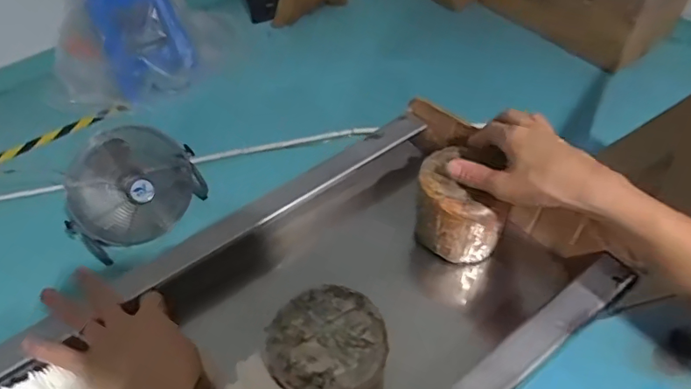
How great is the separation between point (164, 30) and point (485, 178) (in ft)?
6.720

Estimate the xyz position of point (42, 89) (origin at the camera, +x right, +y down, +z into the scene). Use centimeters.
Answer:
(-143.4, -49.6, 231.9)

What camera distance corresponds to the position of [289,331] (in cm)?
39.2

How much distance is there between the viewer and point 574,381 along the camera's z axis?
3.883 feet

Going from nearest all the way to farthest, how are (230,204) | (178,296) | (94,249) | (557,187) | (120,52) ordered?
(557,187)
(178,296)
(94,249)
(230,204)
(120,52)

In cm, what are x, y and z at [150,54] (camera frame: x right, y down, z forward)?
(-86.9, -62.4, 220.2)

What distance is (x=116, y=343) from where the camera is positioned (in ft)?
1.266

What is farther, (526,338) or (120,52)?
(120,52)

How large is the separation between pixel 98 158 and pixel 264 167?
65.2 centimetres

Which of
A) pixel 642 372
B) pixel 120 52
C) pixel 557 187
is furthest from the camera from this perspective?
pixel 120 52

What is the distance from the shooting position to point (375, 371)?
372 mm

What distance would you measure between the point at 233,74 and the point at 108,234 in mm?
1109

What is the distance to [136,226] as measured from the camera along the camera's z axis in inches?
65.47

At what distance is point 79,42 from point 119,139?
0.795 meters

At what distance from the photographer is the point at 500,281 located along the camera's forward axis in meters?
0.533

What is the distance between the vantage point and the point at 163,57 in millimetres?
2238

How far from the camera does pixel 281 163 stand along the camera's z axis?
2044mm

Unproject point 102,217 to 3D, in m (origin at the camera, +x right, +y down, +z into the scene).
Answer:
(-0.802, 0.075, 1.619)

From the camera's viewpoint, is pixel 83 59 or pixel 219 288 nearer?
pixel 219 288

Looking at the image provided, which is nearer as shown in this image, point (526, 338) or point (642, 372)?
point (526, 338)

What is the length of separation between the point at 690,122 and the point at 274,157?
1.392m

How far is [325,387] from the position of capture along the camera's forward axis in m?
0.364

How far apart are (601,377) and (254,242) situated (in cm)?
102.9
